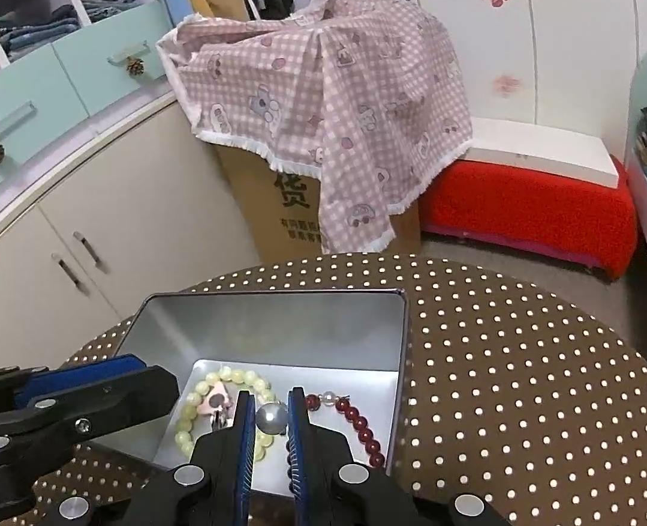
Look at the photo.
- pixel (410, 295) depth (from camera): 24.5 cm.
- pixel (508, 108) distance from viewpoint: 117.9 cm.
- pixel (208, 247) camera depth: 106.1 cm.
